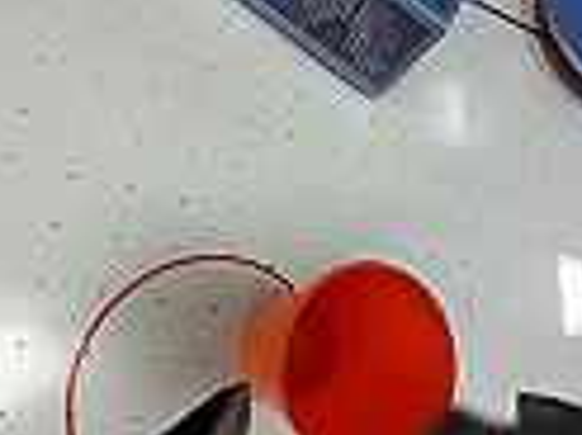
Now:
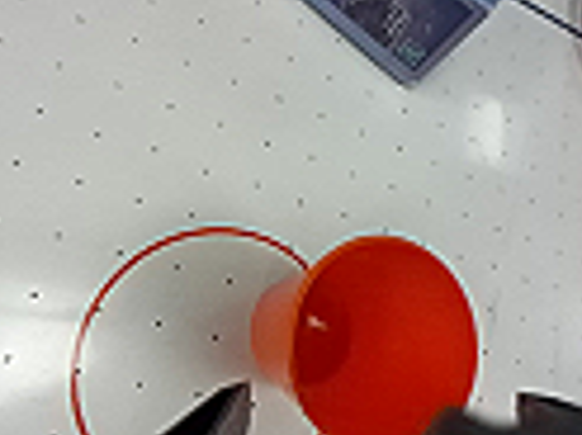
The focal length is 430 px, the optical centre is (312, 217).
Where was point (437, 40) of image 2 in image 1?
[399, 55]
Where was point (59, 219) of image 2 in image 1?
[37, 265]
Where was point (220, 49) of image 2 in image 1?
[184, 76]
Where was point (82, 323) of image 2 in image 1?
[73, 366]
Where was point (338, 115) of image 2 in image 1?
[306, 132]
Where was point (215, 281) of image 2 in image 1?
[201, 310]
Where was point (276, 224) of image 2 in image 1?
[256, 246]
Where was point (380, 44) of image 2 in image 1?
[343, 61]
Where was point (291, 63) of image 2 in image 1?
[257, 87]
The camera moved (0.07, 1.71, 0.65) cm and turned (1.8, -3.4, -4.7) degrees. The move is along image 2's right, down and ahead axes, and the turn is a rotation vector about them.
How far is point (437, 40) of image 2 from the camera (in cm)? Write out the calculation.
Same point in image 1: (399, 55)
Lens distortion: small
Without the rotation = (399, 55) rotated by (-1.8, 3.4, 4.7) degrees = (437, 77)
Shift in y = 77 − 40 = 37 px
Pixels from centre = 77 − 217 = -140 px
Depth = (focal length × move down − pixels from centre × move ahead) ÷ shift = (430 × 1.71 − (-140) × 0.65) ÷ 37 = (735.3 − (-91)) ÷ 37 = 826.3 ÷ 37 = 22.3 cm
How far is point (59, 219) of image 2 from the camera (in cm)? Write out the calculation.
Same point in image 1: (37, 265)
Lens distortion: small
Without the rotation = (37, 265) rotated by (-1.8, 3.4, 4.7) degrees = (67, 256)
Shift in y = 256 − 219 = 37 px
Pixels from centre = 256 − 217 = 39 px
Depth = (focal length × move down − pixels from centre × move ahead) ÷ shift = (430 × 1.71 − 39 × 0.65) ÷ 37 = (735.3 − 25.35) ÷ 37 = 709.95 ÷ 37 = 19.2 cm
